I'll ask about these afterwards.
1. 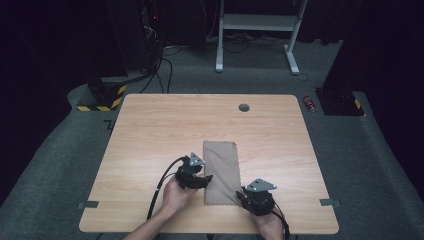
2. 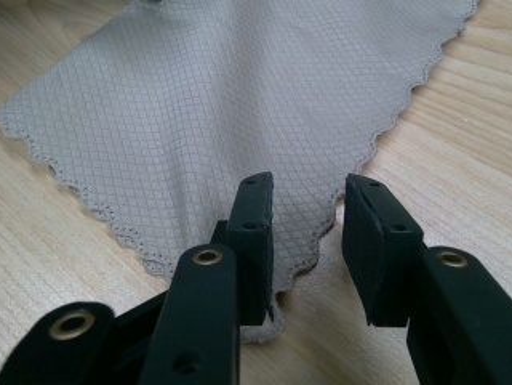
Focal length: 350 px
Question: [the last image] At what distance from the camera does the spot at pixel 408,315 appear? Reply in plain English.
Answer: Approximately 71 millimeters.

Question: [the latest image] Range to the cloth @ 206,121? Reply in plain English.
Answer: 117 millimeters, roughly.

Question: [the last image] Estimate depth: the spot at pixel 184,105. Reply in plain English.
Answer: Close to 124 millimeters.

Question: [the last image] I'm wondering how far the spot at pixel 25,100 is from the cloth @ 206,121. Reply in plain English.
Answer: The distance is about 73 millimeters.

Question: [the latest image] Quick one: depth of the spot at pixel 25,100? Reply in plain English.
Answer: 136 millimeters.

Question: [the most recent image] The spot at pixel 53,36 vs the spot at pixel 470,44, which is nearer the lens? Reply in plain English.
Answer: The spot at pixel 470,44, by the look of it.

